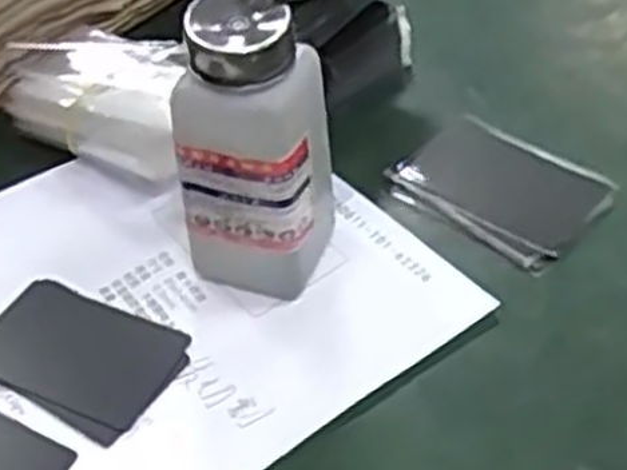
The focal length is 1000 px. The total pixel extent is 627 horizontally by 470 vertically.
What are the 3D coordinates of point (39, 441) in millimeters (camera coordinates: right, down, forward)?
(-110, 83, 395)

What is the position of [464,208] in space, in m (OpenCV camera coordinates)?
(0.071, -0.012, 0.481)

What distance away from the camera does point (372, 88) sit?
0.544 m

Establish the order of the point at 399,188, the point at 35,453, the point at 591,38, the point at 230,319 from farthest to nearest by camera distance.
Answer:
1. the point at 591,38
2. the point at 399,188
3. the point at 230,319
4. the point at 35,453

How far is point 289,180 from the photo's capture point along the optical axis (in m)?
0.395

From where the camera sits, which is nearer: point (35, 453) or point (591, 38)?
point (35, 453)

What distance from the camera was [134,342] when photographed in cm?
42.6

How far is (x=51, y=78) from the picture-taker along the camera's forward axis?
1.643 feet

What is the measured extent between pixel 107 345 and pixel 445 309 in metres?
0.146

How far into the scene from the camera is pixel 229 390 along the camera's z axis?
15.99 inches

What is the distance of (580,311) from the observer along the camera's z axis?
0.424m

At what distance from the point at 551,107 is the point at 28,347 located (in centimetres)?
28.9

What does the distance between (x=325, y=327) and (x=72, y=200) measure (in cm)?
15.4

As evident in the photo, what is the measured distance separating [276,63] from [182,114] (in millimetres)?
42

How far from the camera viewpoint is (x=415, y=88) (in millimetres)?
548

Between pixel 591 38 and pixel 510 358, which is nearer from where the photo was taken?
pixel 510 358

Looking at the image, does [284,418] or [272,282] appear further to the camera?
[272,282]

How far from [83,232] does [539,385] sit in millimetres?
224

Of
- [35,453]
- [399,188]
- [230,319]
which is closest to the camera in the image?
[35,453]

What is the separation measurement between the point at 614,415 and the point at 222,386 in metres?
0.153

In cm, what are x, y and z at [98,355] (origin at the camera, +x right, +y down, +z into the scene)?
(-9.2, 5.2, 42.3)

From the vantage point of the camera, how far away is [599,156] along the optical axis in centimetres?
50.3

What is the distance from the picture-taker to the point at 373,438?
15.34 inches
